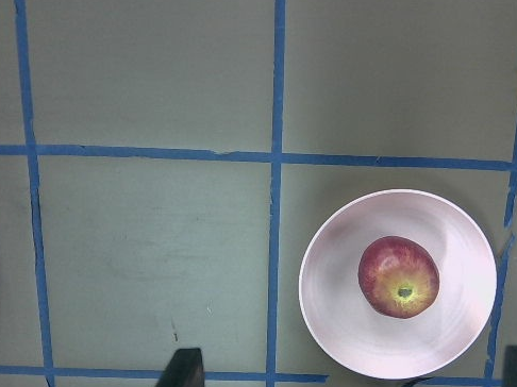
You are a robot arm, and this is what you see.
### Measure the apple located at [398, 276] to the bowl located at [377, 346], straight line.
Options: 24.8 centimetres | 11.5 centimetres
11.5 centimetres

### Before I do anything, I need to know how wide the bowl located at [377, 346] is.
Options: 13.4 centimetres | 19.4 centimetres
19.4 centimetres

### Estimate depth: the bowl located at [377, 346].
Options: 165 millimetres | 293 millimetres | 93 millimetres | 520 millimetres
520 millimetres

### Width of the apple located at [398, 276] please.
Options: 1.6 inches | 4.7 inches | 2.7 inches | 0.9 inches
2.7 inches

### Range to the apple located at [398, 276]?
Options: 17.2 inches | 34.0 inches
17.2 inches

